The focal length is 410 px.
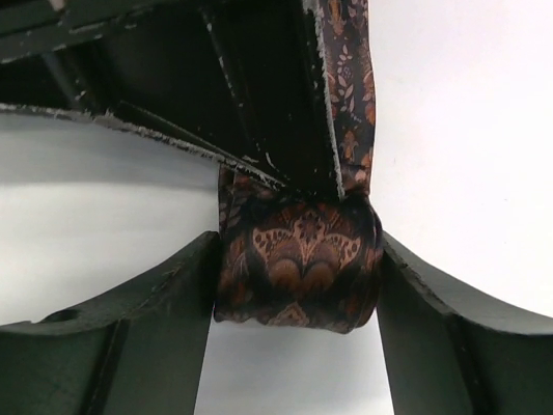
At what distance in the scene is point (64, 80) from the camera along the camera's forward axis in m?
0.097

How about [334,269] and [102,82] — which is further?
[334,269]

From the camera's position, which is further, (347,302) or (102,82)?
(347,302)

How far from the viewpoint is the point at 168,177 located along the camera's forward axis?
15.4cm

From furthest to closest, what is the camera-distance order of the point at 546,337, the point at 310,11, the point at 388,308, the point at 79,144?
the point at 79,144 > the point at 388,308 > the point at 310,11 > the point at 546,337

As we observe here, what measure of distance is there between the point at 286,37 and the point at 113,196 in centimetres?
9.1

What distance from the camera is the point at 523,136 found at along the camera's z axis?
16.9 cm

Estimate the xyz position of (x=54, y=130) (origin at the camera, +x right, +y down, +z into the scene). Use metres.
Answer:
(-0.080, -0.028, 0.149)

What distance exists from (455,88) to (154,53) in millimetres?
125

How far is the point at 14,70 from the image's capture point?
95 mm

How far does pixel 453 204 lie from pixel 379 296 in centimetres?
6.0

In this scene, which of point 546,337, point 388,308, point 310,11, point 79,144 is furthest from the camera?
point 79,144

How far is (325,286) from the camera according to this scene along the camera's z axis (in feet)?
0.412

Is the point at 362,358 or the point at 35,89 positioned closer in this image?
the point at 35,89

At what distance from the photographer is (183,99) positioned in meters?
0.110

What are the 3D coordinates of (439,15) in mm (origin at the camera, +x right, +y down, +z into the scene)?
(68, -81, 163)

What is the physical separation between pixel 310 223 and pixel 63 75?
7.7 cm

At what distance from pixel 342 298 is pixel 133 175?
0.288ft

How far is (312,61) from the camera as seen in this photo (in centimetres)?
9.8

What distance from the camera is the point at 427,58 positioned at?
163mm

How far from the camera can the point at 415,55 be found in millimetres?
162

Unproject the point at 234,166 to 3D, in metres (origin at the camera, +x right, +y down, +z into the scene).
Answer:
(-0.013, -0.013, 0.127)

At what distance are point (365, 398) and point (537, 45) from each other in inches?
6.64
